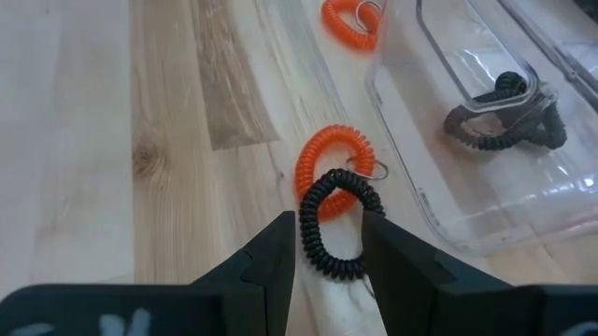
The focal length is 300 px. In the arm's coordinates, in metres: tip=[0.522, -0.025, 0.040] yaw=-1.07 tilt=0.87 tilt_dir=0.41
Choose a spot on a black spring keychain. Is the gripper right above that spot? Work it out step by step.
Black spring keychain: pixel (329, 229)
Going straight down, the gripper lands at: (312, 249)
Offset right in the picture: about 0.011 m
Offset up in the picture: about 0.014 m
Picture right, in the arm's axes = (cos(yaw), sin(yaw)) = (cos(-1.07), sin(-1.07)) = (0.480, -0.877)
Picture up, in the arm's axes = (-sin(yaw), cos(yaw)) = (0.877, 0.480)
Move = offset right * picture right + offset up * picture up = 0.011 * (0.480, -0.877) + 0.014 * (0.877, 0.480) = (0.018, -0.003) m
Goal = tip + move = (0.522, -0.025) + (0.018, -0.003) = (0.540, -0.028) m
Length of the move = sqrt(0.018^2 + (-0.003)^2) = 0.018 m
Lined up (within 0.02 m)? 0.018 < 0.02, so yes
